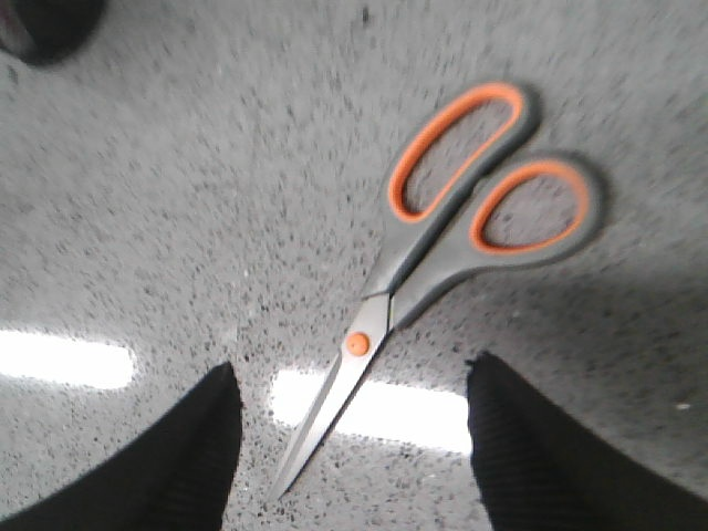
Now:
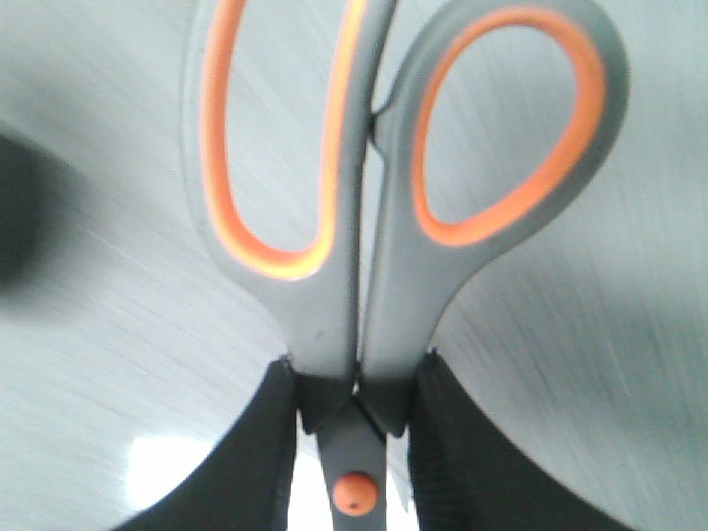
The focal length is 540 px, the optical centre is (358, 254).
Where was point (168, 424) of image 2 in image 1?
[141, 121]
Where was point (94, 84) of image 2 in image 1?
out of view
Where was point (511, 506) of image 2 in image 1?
on the gripper
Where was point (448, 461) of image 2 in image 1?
on the gripper
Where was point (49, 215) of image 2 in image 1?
out of view
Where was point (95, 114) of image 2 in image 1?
out of view
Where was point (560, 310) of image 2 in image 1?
out of view
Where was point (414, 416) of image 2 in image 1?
on the gripper
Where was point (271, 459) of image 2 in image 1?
on the gripper
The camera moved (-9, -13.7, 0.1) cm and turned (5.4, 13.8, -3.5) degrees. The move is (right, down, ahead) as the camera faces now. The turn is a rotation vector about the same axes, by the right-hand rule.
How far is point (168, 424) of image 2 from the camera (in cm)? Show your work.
Match in image 1: (141, 121)
Lens distortion: small
With the camera's turn undone = (141, 121) rotated by (-5.4, -13.8, 3.5) degrees = (-14, 141)
Disparity in y = 141 - 424 = -283 px
Pixels from centre = 141 - 254 = -113 px
Depth = (focal length * move down - pixels from centre * move ahead) / disparity = (540 * (-13.7) - (-113) * 0.1) / (-283) = (-7398 - (-11.3)) / (-283) = -7386.7 / (-283) = 26.1 cm
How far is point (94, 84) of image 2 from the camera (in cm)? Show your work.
Match in image 1: out of view, so can't triangulate
Depth by eye ≈ 30.4 cm
